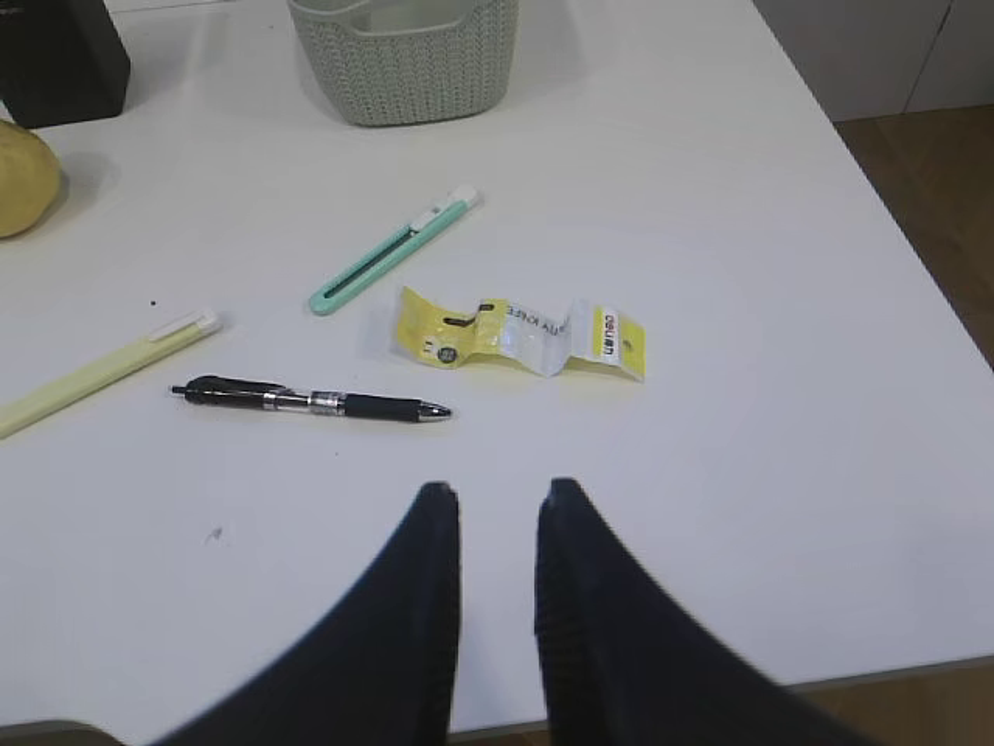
How far forward is the black pen, measured from the fingertips along where the gripper points in centimetres? Round it. Tell me briefly.
About 24 centimeters.
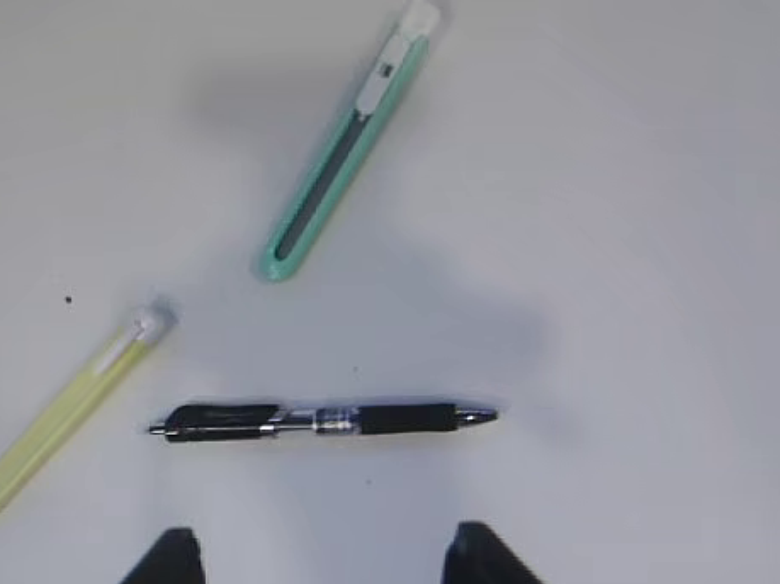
How far forward is the yellow knife near 60,420, measured from the fingertips along where the gripper points in centimetres? Round it. Tell me briefly.
About 23 centimeters.
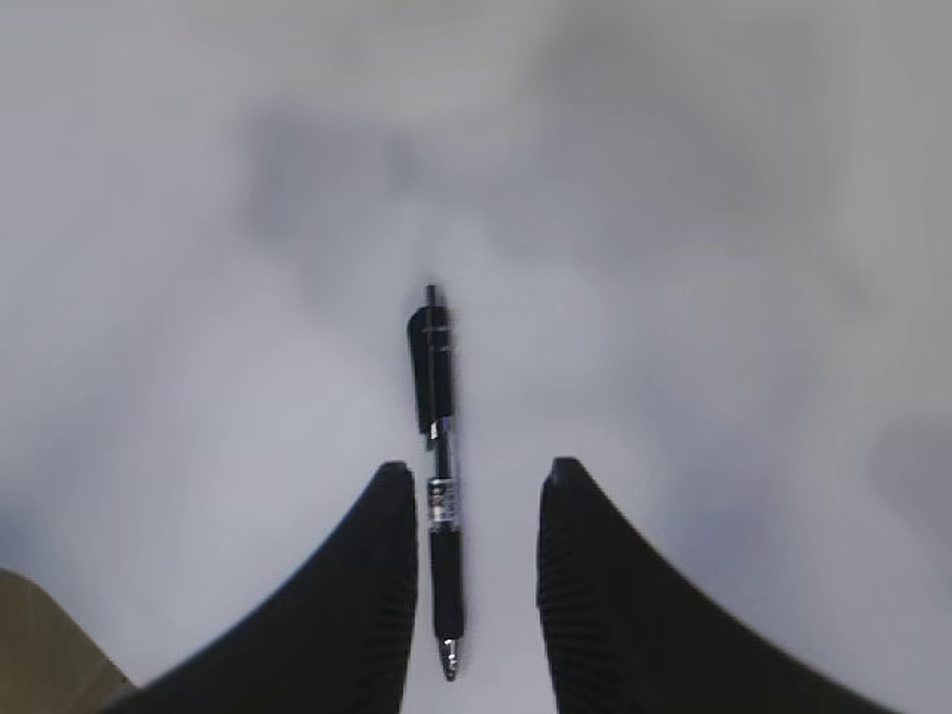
How far forward is the slim black click pen, measured from the fingertips along where the gripper points in centimetres? Round it. Tell me briefly.
About 12 centimeters.
